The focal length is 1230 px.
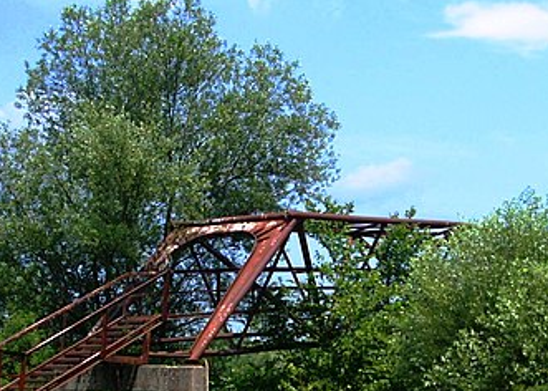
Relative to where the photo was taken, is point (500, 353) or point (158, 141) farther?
point (158, 141)

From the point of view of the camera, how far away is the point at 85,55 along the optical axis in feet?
119

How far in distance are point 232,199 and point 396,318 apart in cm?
1250

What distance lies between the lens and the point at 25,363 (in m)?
23.0

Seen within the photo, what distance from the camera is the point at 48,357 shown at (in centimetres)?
2645

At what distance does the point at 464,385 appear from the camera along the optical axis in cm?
2128

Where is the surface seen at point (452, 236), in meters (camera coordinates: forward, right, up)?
(24.54, 3.60, -0.82)

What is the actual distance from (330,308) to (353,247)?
1.57 meters

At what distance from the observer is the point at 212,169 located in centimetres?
3571

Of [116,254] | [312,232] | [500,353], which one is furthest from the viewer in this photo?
[116,254]

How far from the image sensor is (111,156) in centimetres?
3211

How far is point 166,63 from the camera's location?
3599 cm

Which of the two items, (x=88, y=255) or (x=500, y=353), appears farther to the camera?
(x=88, y=255)

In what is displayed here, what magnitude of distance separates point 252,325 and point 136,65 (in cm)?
1158

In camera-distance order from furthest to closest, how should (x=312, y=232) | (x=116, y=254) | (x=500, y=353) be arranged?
(x=116, y=254), (x=312, y=232), (x=500, y=353)

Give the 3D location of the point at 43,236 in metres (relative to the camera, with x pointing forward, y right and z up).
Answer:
(32.44, -6.06, -1.08)

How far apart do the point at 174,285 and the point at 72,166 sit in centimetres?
425

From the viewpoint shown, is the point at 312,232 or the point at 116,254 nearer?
the point at 312,232

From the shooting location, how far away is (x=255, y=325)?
87.9 ft

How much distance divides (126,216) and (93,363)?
922 centimetres

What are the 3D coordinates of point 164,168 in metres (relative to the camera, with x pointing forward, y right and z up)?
(32.95, -2.92, 0.72)

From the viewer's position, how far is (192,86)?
36.2 m

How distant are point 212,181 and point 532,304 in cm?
1612
